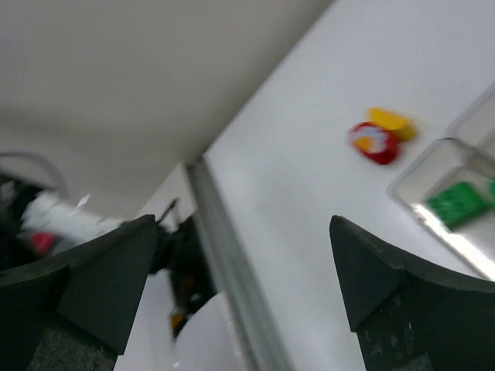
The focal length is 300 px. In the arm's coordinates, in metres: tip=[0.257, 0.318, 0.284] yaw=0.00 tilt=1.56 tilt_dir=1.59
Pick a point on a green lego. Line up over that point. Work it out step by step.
Green lego: pixel (460, 202)
Spot straight below the gripper: (420, 325)
Error right in the picture ≈ 0.080 m
Error up in the picture ≈ 0.097 m
Picture right, in the arm's axes = (cos(yaw), sin(yaw)) = (cos(0.00), sin(0.00)) = (1.000, 0.000)
Picture up, in the arm's axes = (-sin(yaw), cos(yaw)) = (0.000, 1.000)
Move = error right × picture right + error up × picture up = 0.080 × (1.000, 0.000) + 0.097 × (0.000, 1.000) = (0.080, 0.097) m
Goal = tip + move = (0.257, 0.318) + (0.080, 0.097) = (0.337, 0.415) m
Length of the move = √(0.080² + 0.097²) = 0.126 m
Lined up already (within 0.02 m)? 0.126 ≥ 0.02, so no
